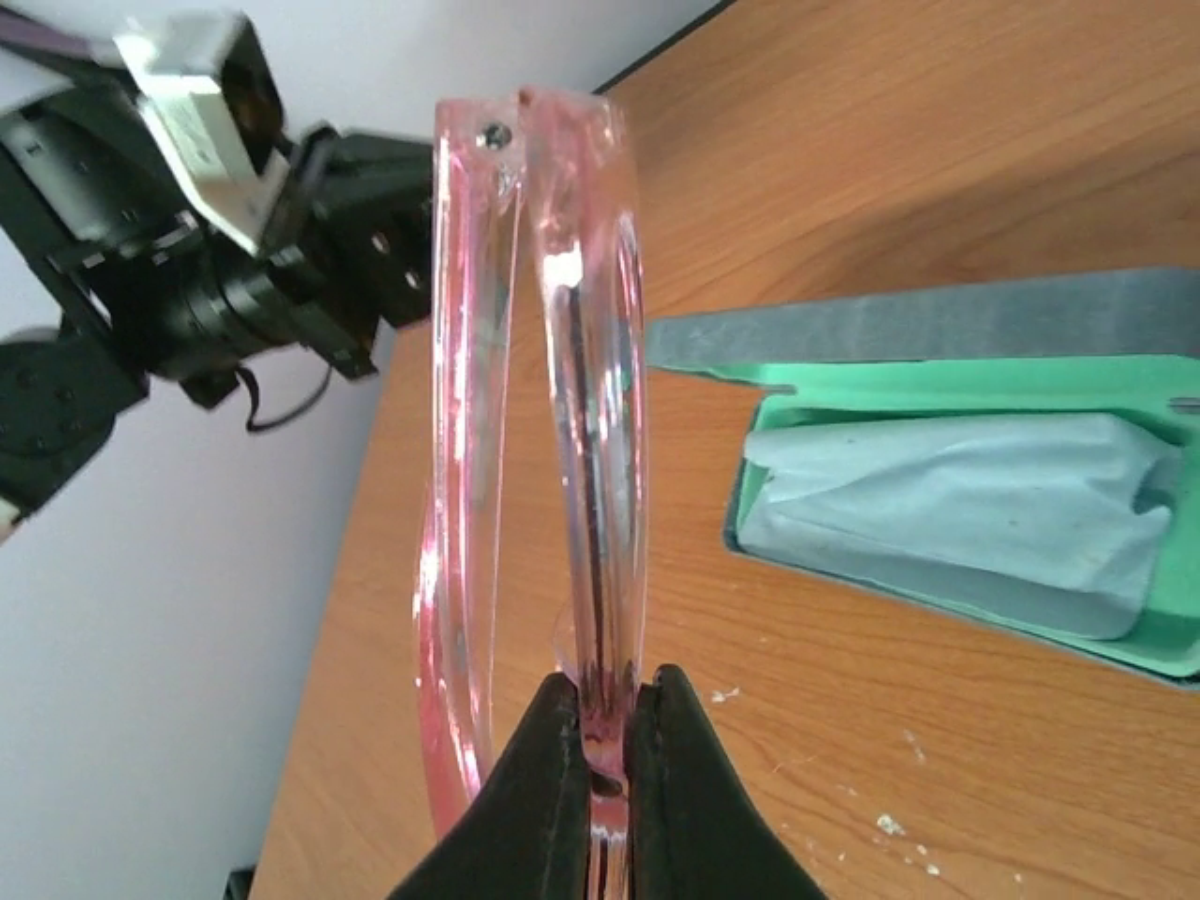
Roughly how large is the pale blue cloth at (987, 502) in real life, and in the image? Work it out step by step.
Actual size: about 13.1 cm
Endpoints: (744, 448), (1162, 541)
Apparent size = sqrt((1162 - 744)^2 + (541 - 448)^2) = 428 px
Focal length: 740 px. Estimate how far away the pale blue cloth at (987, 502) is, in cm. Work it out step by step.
Depth = focal length * actual size / apparent size = 740 * 13.1 / 428 = 22.6 cm
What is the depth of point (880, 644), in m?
0.24
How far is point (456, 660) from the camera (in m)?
0.11
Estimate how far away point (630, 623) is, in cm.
9.4
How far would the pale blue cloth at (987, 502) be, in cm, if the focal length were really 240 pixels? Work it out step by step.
Depth = focal length * actual size / apparent size = 240 * 13.1 / 428 = 7.3 cm
